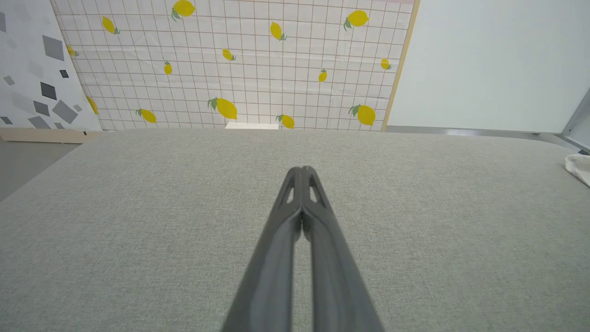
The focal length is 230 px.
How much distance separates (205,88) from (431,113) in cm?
108.6

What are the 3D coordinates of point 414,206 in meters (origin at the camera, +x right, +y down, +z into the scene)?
(0.155, 0.061, 0.287)

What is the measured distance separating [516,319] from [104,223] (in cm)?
42.6

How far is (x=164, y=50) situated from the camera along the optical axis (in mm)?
831

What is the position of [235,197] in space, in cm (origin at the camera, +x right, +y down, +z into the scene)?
(-7.4, 5.0, 29.5)

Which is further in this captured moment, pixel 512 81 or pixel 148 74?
pixel 512 81

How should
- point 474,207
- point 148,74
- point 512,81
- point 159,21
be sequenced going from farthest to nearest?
point 512,81
point 148,74
point 159,21
point 474,207

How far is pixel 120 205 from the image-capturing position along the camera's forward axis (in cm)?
28.1

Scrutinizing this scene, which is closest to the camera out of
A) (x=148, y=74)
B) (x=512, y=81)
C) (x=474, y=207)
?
(x=474, y=207)

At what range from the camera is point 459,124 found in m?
1.186

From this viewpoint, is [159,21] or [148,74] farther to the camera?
[148,74]

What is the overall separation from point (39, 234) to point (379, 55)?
3.224ft

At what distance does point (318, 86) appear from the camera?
2.997ft

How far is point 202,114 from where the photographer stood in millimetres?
977

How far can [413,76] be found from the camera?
1.044 metres

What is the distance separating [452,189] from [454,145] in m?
0.167

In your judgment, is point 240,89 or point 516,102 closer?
point 240,89

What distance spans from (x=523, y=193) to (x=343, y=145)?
276 mm

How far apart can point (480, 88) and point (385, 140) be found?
3.342ft

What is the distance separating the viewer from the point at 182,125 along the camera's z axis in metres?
1.008

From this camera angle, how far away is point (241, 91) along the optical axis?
3.030 ft

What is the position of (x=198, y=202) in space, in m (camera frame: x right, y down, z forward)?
(-0.119, 0.056, 0.287)

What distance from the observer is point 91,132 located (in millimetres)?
1010
